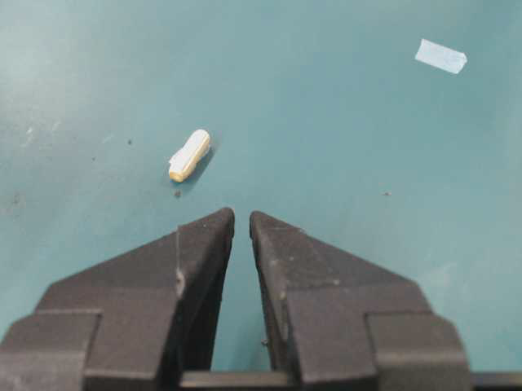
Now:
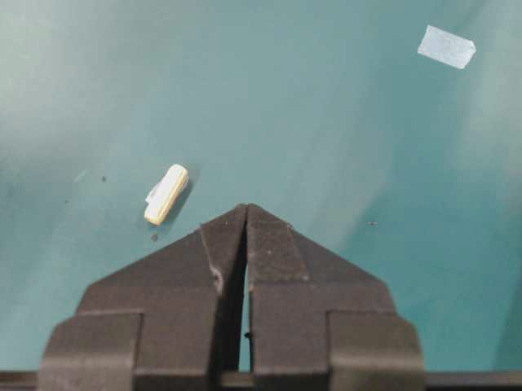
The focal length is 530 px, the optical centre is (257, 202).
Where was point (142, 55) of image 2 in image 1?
[166, 49]
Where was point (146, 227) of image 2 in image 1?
[170, 185]
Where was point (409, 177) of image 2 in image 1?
[418, 157]
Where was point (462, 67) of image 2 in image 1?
[456, 73]
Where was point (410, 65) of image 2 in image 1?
[409, 68]
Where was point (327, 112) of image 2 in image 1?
[336, 101]
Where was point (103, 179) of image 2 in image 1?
[130, 142]
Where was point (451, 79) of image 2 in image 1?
[447, 81]
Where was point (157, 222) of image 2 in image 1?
[181, 180]
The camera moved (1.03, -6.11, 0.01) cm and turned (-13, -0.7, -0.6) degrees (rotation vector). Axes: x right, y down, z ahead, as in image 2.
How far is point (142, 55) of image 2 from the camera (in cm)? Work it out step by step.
Match in image 1: (166, 49)
Lens distortion: small
With the camera's turn undone = (166, 49) rotated by (13, 0.7, 0.6) degrees = (166, -94)
Parallax in y = -94 - 55 = -149 px
Pixels from centre = -94 - 202 = -296 px
Depth = (focal length × move down - pixels from centre × move ahead) / parallax = (530 × (-6.11) - (-296) × 0.01) / (-149) = (-3238.3 - (-2.96)) / (-149) = -3235.34 / (-149) = 21.7 cm
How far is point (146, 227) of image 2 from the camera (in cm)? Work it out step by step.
Match in image 1: (170, 185)
Lens distortion: small
With the camera's turn undone = (170, 185) rotated by (13, 0.7, 0.6) degrees = (175, 61)
Parallax in y = 61 - 227 = -166 px
Pixels from centre = 61 - 202 = -141 px
Depth = (focal length × move down - pixels from centre × move ahead) / parallax = (530 × (-6.11) - (-141) × 0.01) / (-166) = (-3238.3 - (-1.41)) / (-166) = -3236.89 / (-166) = 19.5 cm
